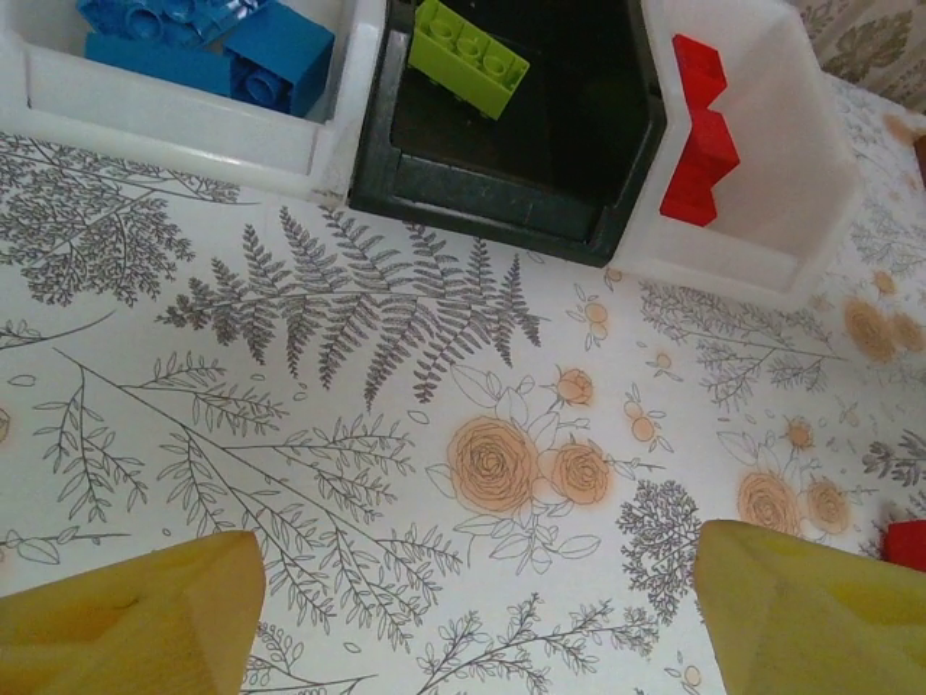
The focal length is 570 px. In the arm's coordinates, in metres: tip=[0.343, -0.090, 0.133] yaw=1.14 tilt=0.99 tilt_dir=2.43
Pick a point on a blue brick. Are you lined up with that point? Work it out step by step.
Blue brick: pixel (204, 71)
Where the gripper would land if it went straight down: (346, 600)
Gap right in the picture: about -0.077 m
Gap up in the picture: about 0.180 m
Picture right, in the arm's axes = (cos(yaw), sin(yaw)) = (cos(1.14), sin(1.14)) = (0.418, 0.909)
Picture up, in the arm's axes = (-sin(yaw), cos(yaw)) = (-0.909, 0.418)
Move = gap right * picture right + gap up * picture up = -0.077 * (0.418, 0.909) + 0.180 * (-0.909, 0.418) = (-0.196, 0.005) m
Target = tip + move = (0.343, -0.090) + (-0.196, 0.005) = (0.147, -0.085) m
Length of the move = sqrt((-0.196)^2 + 0.005^2) = 0.196 m
Lined up (within 0.02 m)? 0.196 >= 0.02, so no
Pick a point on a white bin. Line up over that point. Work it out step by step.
White bin: pixel (789, 201)
Where the gripper would land if it went straight down: (346, 600)
Gap right in the picture: about 0.212 m
Gap up in the picture: about 0.197 m
Picture right, in the arm's axes = (cos(yaw), sin(yaw)) = (cos(1.14), sin(1.14)) = (0.418, 0.909)
Picture up, in the arm's axes = (-sin(yaw), cos(yaw)) = (-0.909, 0.418)
Move = gap right * picture right + gap up * picture up = 0.212 * (0.418, 0.909) + 0.197 * (-0.909, 0.418) = (-0.090, 0.275) m
Target = tip + move = (0.343, -0.090) + (-0.090, 0.275) = (0.253, 0.185) m
Length of the move = sqrt((-0.090)^2 + 0.275^2) = 0.289 m
Lined up before moving (within 0.02 m)? 0.289 >= 0.02, so no
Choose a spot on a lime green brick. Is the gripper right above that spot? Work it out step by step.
Lime green brick: pixel (452, 49)
Where the gripper would land if it went straight down: (346, 600)
Gap right in the picture: about 0.025 m
Gap up in the picture: about 0.255 m
Picture right, in the arm's axes = (cos(yaw), sin(yaw)) = (cos(1.14), sin(1.14)) = (0.418, 0.909)
Picture up, in the arm's axes = (-sin(yaw), cos(yaw)) = (-0.909, 0.418)
Move = gap right * picture right + gap up * picture up = 0.025 * (0.418, 0.909) + 0.255 * (-0.909, 0.418) = (-0.221, 0.129) m
Target = tip + move = (0.343, -0.090) + (-0.221, 0.129) = (0.122, 0.039) m
Length of the move = sqrt((-0.221)^2 + 0.129^2) = 0.256 m
Lined up (within 0.02 m)? 0.256 >= 0.02, so no
